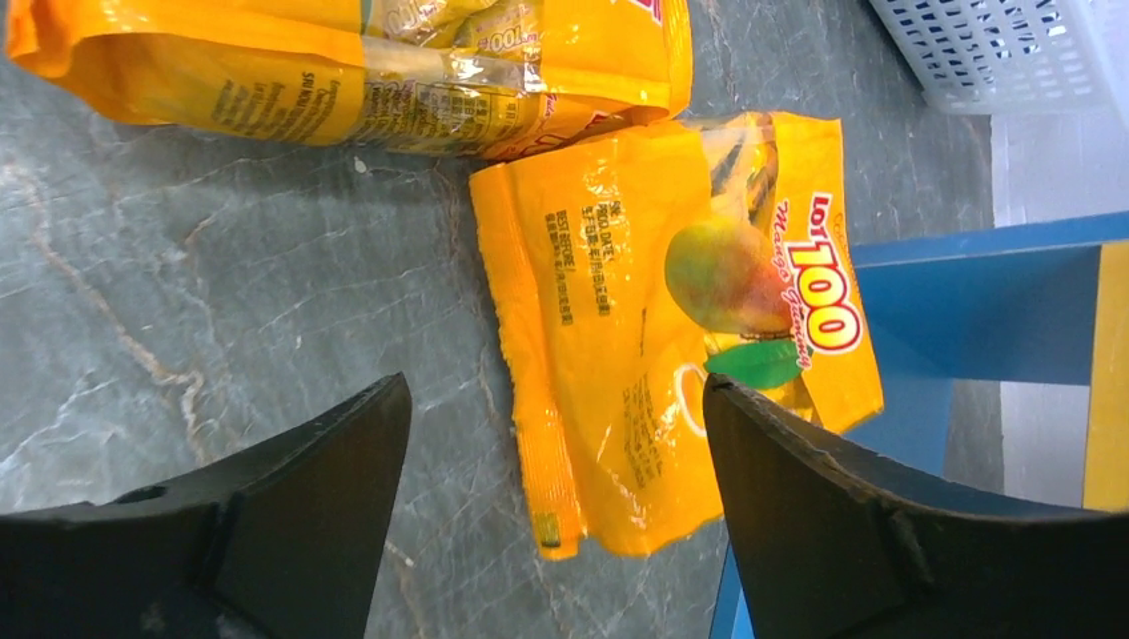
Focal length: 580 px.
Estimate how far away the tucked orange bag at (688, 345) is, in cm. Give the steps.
Actual span ≈ 12.5 cm
Edge pixels: (648, 127), (720, 515)
Span in pixels = √((720 - 648)² + (515 - 127)²) = 395 px
Depth = focal length × actual span / span in pixels = 580 × 12.5 / 395 = 18.4 cm
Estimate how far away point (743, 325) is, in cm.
21.4
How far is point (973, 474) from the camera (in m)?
0.46
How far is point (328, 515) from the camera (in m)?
0.10
